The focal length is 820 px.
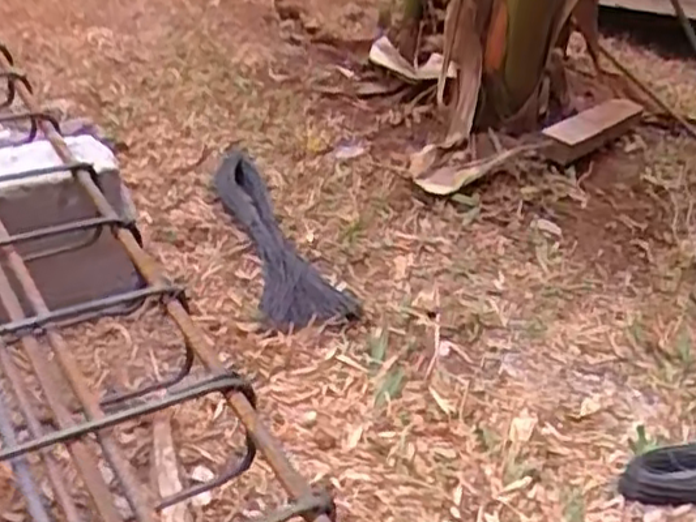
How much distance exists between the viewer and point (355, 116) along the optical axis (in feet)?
4.12

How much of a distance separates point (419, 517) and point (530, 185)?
1.752 feet

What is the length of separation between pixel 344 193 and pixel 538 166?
27.7cm

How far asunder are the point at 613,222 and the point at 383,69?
0.44 metres

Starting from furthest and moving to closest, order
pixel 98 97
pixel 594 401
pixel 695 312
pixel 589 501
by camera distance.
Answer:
pixel 98 97
pixel 695 312
pixel 594 401
pixel 589 501

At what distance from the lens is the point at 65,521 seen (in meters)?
0.54

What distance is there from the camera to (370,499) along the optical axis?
31.10 inches

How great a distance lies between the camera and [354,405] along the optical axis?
90.2cm

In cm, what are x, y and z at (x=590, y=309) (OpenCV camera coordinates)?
(30.7, 6.2, 102.2)

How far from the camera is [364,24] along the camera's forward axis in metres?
1.48

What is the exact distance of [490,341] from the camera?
3.227ft

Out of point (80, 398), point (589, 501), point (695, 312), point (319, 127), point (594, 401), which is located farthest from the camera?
point (319, 127)

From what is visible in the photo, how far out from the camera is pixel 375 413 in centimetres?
89.4

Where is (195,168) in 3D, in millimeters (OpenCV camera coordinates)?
(-226, -137, 1223)

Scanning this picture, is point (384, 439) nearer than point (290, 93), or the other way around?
point (384, 439)

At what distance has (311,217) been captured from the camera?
3.702ft

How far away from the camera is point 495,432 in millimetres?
872

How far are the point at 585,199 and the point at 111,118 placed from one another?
74.6 cm

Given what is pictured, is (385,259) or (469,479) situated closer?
(469,479)

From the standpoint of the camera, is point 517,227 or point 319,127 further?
point 319,127

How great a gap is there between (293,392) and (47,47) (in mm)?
945

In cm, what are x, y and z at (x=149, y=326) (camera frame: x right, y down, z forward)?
(-23.1, 7.7, 96.3)

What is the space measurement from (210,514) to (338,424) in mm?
168
